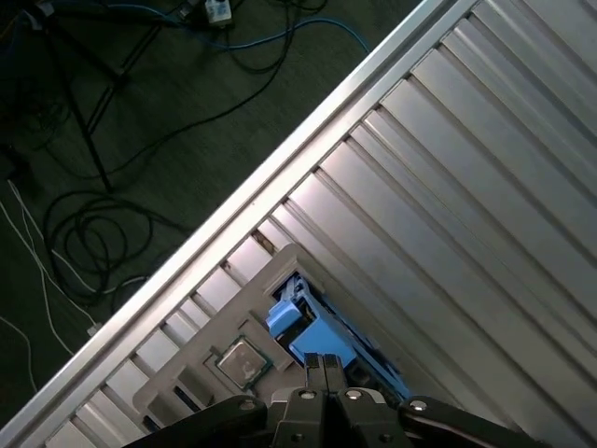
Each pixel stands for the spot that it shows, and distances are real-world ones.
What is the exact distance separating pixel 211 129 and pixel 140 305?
919 millimetres

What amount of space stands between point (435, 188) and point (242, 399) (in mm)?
281

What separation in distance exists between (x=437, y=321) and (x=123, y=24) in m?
1.268

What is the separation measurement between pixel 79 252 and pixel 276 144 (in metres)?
0.722

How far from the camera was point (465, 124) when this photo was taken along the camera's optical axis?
33.5 cm

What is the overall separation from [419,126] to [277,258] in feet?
0.577

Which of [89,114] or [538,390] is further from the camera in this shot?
[89,114]

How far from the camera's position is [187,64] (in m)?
1.159

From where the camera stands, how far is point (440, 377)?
336 mm

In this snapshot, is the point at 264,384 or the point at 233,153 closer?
the point at 264,384

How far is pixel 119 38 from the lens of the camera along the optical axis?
3.730ft

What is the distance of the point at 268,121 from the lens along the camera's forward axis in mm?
1155

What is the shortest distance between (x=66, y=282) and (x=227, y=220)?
3.631 feet

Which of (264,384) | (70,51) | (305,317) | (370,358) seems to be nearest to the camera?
(305,317)

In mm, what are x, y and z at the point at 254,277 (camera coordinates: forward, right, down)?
(330, -40, 43)

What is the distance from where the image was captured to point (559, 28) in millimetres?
334

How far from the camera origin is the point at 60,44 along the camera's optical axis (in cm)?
114.5

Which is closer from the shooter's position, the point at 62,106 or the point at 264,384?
the point at 264,384

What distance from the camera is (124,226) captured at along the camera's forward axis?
3.835ft

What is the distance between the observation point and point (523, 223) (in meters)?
0.336

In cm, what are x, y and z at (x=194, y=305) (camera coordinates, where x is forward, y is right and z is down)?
(33.5, -9.5, 7.0)

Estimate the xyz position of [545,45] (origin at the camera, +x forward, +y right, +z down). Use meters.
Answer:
(0.335, 0.226, -0.169)

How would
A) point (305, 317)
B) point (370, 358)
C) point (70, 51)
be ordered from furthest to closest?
point (70, 51) → point (370, 358) → point (305, 317)
